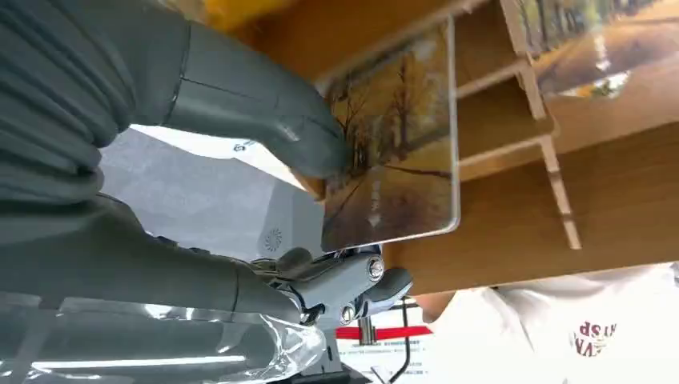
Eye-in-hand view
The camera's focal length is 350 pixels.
> Need depth of the spot at pixel (654,290) from the camera. Use a full sentence.
In camera coordinates, the spot at pixel (654,290) has a depth of 58.2 cm.
> how far past the spot at pixel (283,226) is the spot at pixel (121,150), depth-wise
Use a full sentence.
Depth-wise, the spot at pixel (121,150) exceeds the spot at pixel (283,226) by 34.3 cm.
> The spot at pixel (646,358) to the spot at pixel (121,150), how far? Use a full sentence.
The direct distance between the spot at pixel (646,358) and the spot at pixel (121,150) works out to 200.7 cm.
